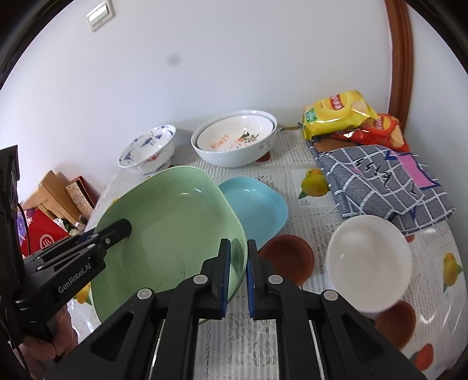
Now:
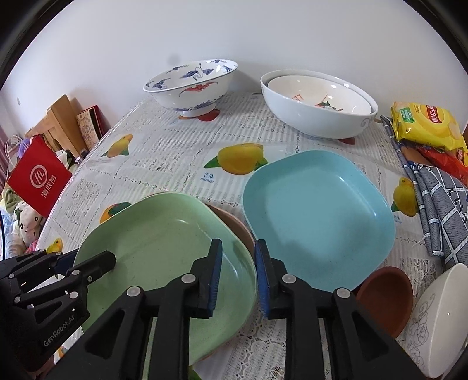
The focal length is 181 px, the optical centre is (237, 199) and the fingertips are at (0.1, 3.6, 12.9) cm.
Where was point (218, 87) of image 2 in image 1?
[166, 153]
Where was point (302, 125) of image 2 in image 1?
[225, 163]
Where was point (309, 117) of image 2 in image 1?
[226, 158]
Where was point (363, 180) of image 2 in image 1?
[262, 186]
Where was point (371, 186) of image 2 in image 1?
[267, 187]
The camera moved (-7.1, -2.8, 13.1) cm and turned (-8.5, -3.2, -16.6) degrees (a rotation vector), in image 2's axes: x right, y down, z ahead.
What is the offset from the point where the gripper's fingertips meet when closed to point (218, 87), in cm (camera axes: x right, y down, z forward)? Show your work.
In image 1: (166, 153)
Lens distortion: too large to triangulate
Estimated depth ≈ 24.8 cm
Right of the camera ≈ -3.2 cm
Down from the camera ≈ -18.0 cm
Offset = (right, down, depth) - fingertips = (-3.2, -18.0, 24.8) - (0.1, 3.6, 12.9) = (-3.3, -21.6, 11.9) cm
If I closed now, would that point be between the fingertips? no
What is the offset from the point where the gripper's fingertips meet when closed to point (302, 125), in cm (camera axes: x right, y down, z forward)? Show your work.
In image 1: (225, 163)
Lens distortion: too large to triangulate
Estimated depth ≈ 21.6 cm
Right of the camera ≈ 8.7 cm
Down from the camera ≈ -9.9 cm
Offset = (right, down, depth) - fingertips = (8.7, -9.9, 21.6) - (0.1, 3.6, 12.9) = (8.6, -13.5, 8.7) cm
If I closed now, would that point be between the fingertips? no
